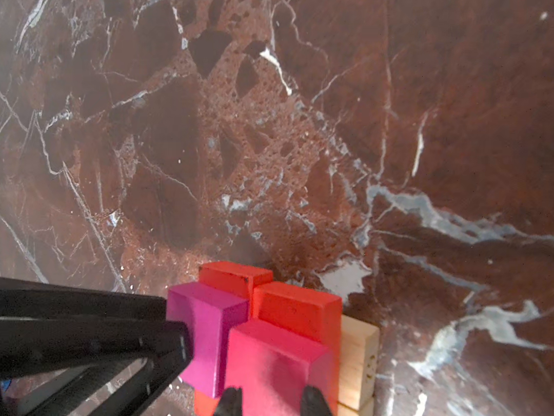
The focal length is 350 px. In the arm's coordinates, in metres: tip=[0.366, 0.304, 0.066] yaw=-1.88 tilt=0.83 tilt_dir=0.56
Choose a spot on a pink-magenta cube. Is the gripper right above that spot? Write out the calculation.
Pink-magenta cube: at (272, 353)
Spot straight below the gripper: (281, 392)
Error right in the picture ~ -0.003 m
Error up in the picture ~ 0.010 m
Picture right, in the arm's axes = (cos(yaw), sin(yaw)) = (cos(-1.88), sin(-1.88)) = (-0.304, -0.953)
Picture up, in the arm's axes = (-sin(yaw), cos(yaw)) = (0.953, -0.304)
Move = error right * picture right + error up * picture up = -0.003 * (-0.304, -0.953) + 0.010 * (0.953, -0.304) = (0.010, 0.000) m
New position = tip + move = (0.366, 0.304) + (0.010, 0.000) = (0.376, 0.304) m
Length of the move = sqrt(0.010**2 + 0.000**2) = 0.010 m
Lined up (within 0.02 m)? 0.010 < 0.02, so yes
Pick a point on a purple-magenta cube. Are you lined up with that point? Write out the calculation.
Purple-magenta cube: at (208, 321)
Spot straight below the gripper: (281, 392)
Error right in the picture ~ -0.031 m
Error up in the picture ~ 0.013 m
Picture right, in the arm's axes = (cos(yaw), sin(yaw)) = (cos(-1.88), sin(-1.88)) = (-0.304, -0.953)
Picture up, in the arm's axes = (-sin(yaw), cos(yaw)) = (0.953, -0.304)
Move = error right * picture right + error up * picture up = -0.031 * (-0.304, -0.953) + 0.013 * (0.953, -0.304) = (0.022, 0.026) m
New position = tip + move = (0.366, 0.304) + (0.022, 0.026) = (0.388, 0.330) m
Length of the move = sqrt(0.022**2 + 0.026**2) = 0.034 m
Lined up (within 0.02 m)? 0.034 >= 0.02, so no
